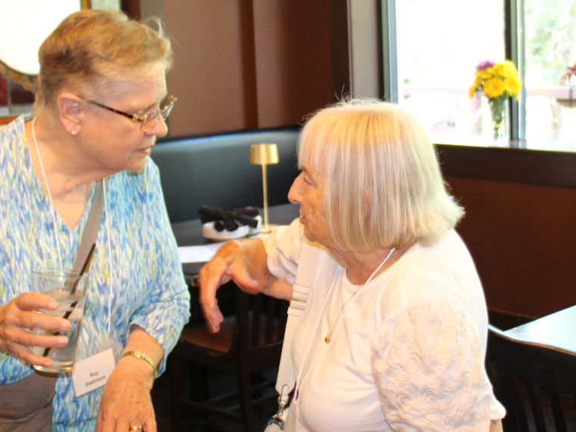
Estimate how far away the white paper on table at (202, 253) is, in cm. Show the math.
Endpoints: (177, 248), (223, 244)
True size ≈ 19.8 cm
Size in the image = √((223 − 177)² + (248 − 244)²) = 46 px
Focal length ≈ 910 px
Distance from the camera = focal length × true size / size in the image = 910 × 19.8 / 46 = 391.7 cm
